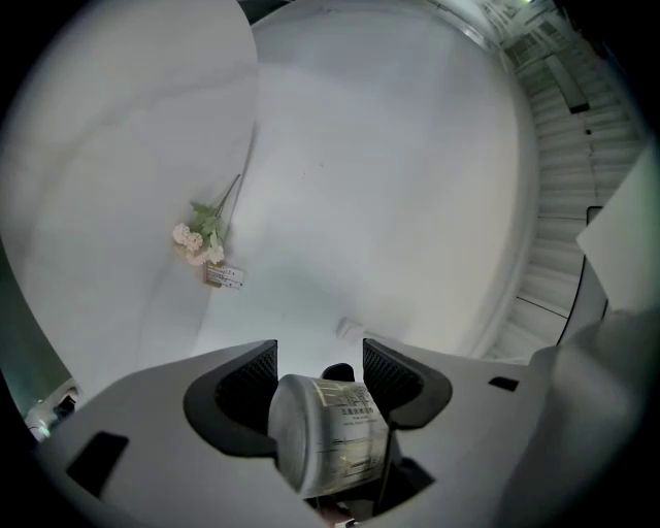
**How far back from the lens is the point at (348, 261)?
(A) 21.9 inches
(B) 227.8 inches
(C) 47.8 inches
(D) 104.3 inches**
A

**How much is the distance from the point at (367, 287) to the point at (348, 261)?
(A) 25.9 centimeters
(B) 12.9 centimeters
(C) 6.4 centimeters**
B

